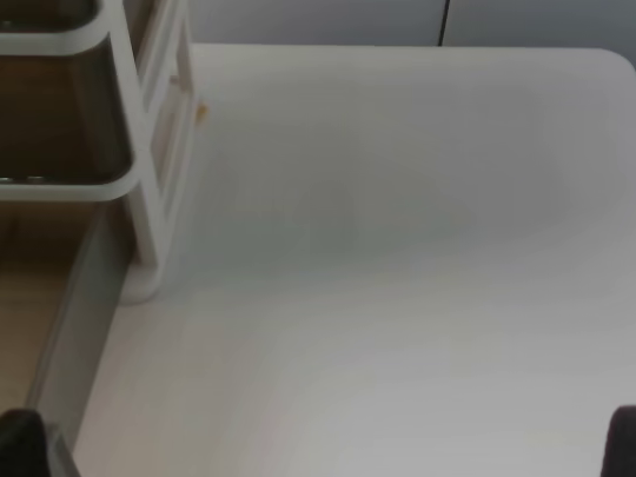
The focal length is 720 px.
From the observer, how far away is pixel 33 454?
0.106m

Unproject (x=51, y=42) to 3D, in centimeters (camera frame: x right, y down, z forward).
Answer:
(-11.3, -8.3, 30.4)

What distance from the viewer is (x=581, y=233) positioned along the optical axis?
50.0cm

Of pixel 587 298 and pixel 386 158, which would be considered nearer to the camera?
pixel 587 298

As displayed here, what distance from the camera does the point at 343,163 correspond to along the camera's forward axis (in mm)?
534

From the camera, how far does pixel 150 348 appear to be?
42.3 centimetres

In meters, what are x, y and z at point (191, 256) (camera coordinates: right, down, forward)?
(-0.083, 0.012, 0.469)

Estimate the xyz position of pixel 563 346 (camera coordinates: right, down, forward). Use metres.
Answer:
(0.148, 0.066, 0.439)

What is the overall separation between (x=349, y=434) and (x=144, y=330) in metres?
0.137

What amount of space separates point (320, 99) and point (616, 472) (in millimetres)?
489

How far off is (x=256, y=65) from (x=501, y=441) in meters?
0.363

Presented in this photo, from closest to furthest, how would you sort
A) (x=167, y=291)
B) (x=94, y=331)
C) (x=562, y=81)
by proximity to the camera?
(x=94, y=331), (x=167, y=291), (x=562, y=81)

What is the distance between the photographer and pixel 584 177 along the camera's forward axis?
0.537 meters

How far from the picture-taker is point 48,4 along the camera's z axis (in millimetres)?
299

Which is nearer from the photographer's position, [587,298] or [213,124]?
[587,298]

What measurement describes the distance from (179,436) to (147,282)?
0.105m

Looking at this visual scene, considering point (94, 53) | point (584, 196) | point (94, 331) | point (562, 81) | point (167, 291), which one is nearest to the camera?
point (94, 53)

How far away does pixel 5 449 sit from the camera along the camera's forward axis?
0.342 ft

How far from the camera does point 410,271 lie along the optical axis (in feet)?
1.544

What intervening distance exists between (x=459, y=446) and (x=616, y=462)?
289mm

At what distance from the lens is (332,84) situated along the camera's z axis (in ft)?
1.942

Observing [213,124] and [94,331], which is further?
[213,124]

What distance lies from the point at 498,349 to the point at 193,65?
0.310m
